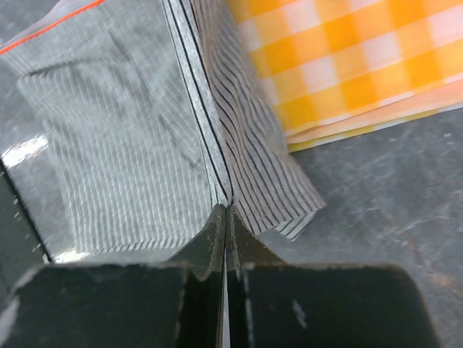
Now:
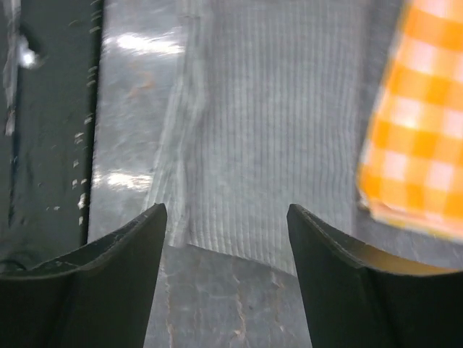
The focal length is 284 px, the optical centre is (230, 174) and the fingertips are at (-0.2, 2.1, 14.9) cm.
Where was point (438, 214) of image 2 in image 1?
[340, 113]
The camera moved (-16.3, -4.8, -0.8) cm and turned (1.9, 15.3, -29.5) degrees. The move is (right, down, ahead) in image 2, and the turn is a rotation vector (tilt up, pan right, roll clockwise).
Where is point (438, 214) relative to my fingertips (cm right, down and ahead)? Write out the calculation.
In image 1: (340, 113)
Lens distortion: small
Corrected for the turn = (340, 113) rotated by (-1.9, -15.3, 29.5) degrees = (274, 165)
Parallax in x = 274 − 438 = -164 px
Pixels from centre = 274 − 230 = 44 px
Depth = (focal length × move right − pixels from centre × move ahead) ÷ parallax = (284 × (-16.3) − 44 × (-0.8)) ÷ (-164) = (-4629.2 − (-35.2)) ÷ (-164) = -4594 ÷ (-164) = 28.0 cm
Right of the camera ≈ 20.9 cm
Down from the camera ≈ 4.0 cm
From the fingertips = (right, down, depth) − fingertips = (20.9, 4.0, 28.0) − (-0.2, 2.1, 14.9) = (21.1, 1.9, 13.1) cm
If I closed now, would that point be between the fingertips? no
